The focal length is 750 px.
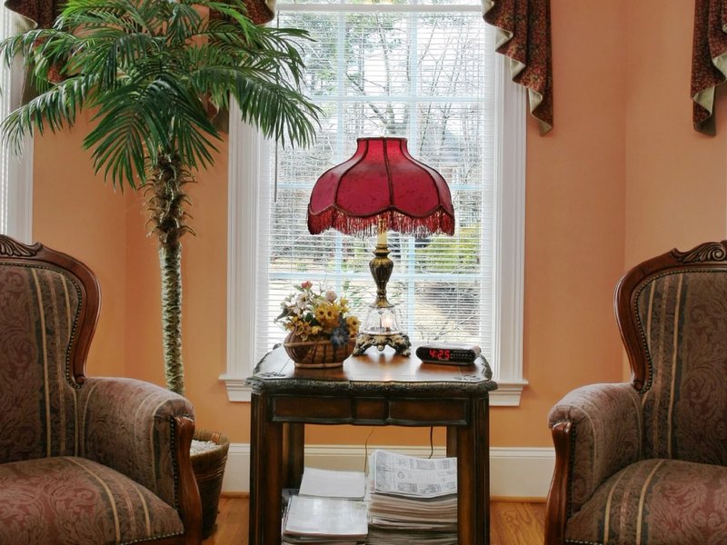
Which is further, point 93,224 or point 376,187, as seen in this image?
point 93,224

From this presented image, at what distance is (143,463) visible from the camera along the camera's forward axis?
6.11ft

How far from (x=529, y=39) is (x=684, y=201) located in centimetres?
87

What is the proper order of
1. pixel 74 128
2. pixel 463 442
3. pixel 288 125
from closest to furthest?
pixel 463 442 < pixel 288 125 < pixel 74 128

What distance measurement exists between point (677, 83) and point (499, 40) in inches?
26.9

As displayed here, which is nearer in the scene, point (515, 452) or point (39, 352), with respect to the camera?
point (39, 352)

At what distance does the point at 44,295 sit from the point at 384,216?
1.04m

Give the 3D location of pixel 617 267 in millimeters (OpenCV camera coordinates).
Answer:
(1041, -20, 3084)

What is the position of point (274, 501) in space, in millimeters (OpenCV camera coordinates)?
(-245, 634, 2080)

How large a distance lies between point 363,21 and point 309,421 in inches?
71.3

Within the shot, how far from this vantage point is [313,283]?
322cm

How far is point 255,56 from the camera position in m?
2.53

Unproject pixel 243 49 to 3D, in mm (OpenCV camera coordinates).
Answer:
(-406, -752, 2537)

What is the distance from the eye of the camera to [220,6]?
8.00 ft

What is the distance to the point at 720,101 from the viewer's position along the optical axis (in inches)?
98.3

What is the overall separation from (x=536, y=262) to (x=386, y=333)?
0.88 metres

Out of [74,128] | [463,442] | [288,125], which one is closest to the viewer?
[463,442]

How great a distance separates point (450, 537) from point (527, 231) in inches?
51.5

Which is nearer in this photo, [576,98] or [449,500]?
[449,500]

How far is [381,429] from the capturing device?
3137mm

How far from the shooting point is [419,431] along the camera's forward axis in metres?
3.12

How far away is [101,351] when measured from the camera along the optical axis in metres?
2.98

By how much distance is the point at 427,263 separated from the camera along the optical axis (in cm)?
317
